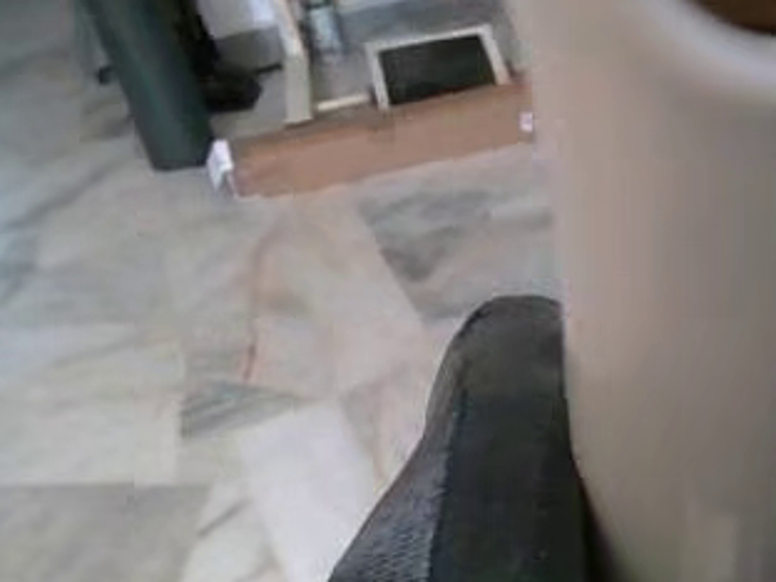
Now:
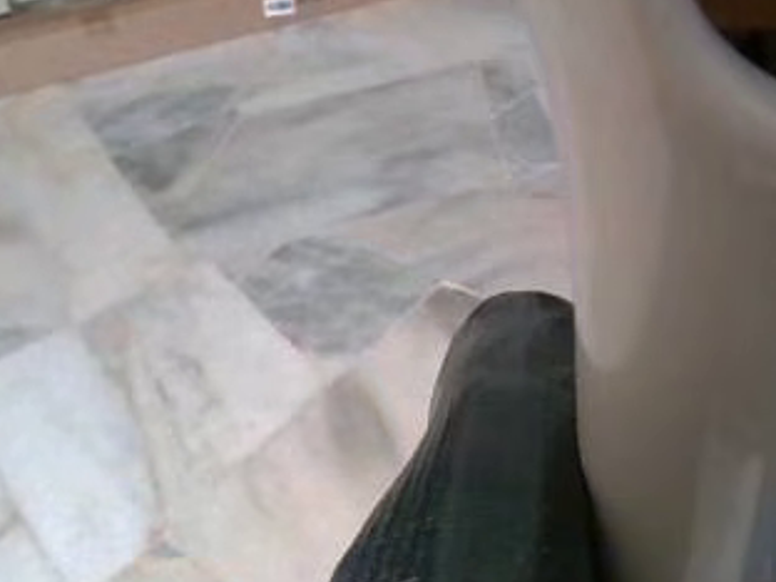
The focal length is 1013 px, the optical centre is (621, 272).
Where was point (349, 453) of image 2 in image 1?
hidden
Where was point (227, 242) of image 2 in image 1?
hidden
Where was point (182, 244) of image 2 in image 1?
[433, 330]
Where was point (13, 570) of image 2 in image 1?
out of view
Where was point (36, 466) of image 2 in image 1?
[292, 518]
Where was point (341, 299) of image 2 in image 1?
hidden
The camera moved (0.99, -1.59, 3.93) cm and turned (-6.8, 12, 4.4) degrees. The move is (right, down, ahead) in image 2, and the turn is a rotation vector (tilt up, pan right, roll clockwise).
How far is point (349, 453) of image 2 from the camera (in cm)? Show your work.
Match in image 1: hidden, so can't triangulate
Estimated depth ≈ 101.8 cm
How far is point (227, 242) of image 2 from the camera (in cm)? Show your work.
Match in image 1: hidden, so can't triangulate
Estimated depth ≈ 125.0 cm
